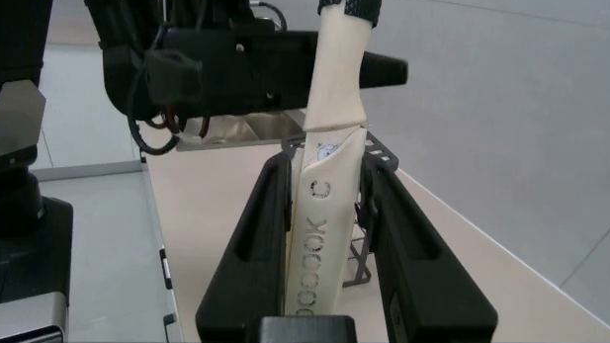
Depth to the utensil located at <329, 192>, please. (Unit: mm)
About 114 millimeters.
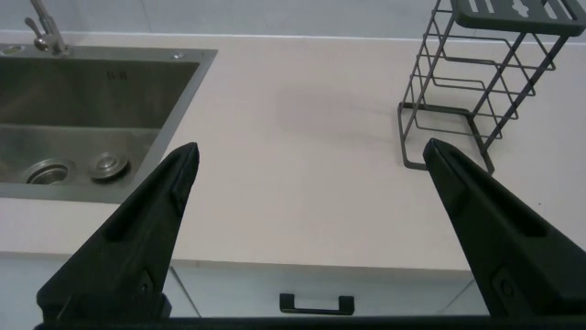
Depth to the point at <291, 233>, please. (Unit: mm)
About 350 millimeters.
